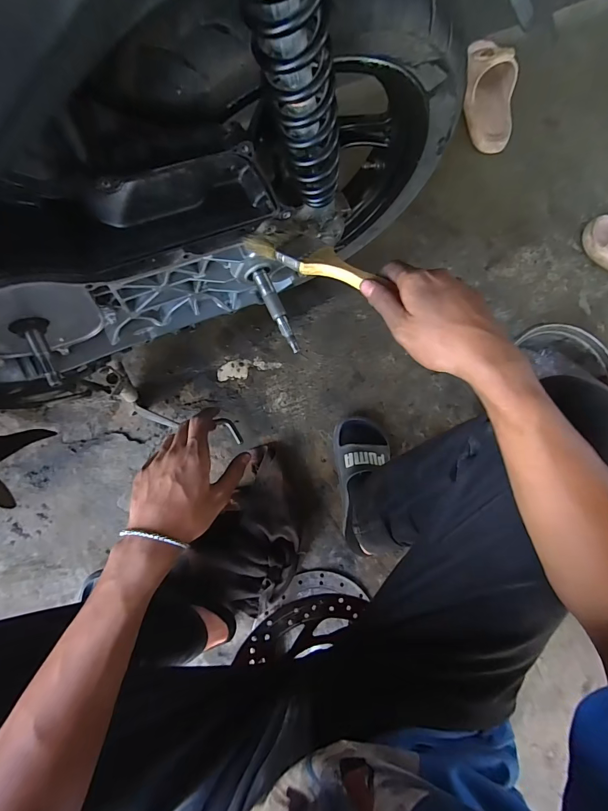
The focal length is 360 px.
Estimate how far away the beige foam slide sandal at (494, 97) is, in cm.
80.6
